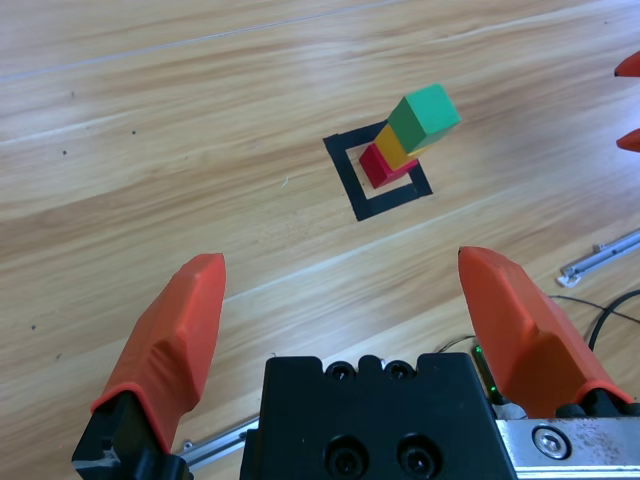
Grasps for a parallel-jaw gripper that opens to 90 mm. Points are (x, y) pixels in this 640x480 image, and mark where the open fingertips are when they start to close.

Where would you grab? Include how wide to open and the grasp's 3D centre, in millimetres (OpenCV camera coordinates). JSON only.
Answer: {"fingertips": [[411, 87], [432, 164]], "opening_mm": 80, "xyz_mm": [98, -112, 373]}

